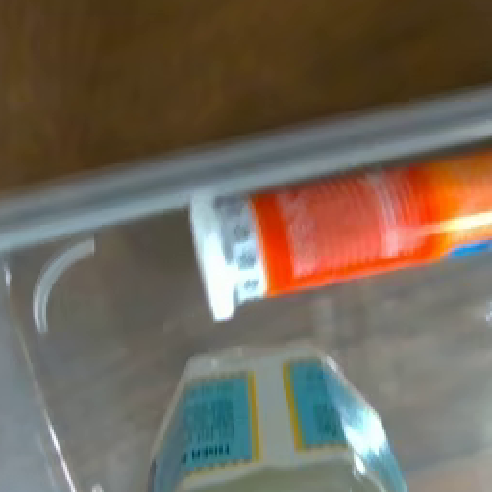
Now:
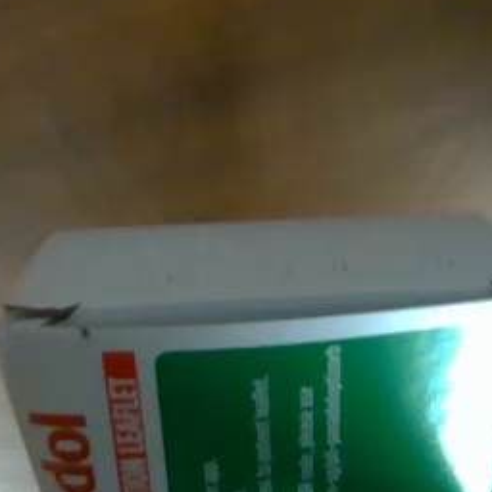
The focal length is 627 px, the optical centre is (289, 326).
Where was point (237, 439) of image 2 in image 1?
moved
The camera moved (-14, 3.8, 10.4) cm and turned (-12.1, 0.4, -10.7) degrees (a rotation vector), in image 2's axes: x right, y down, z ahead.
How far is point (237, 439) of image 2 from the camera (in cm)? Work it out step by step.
Match in image 1: it moved, so can't triangulate
Depth by eye ≈ 5.8 cm
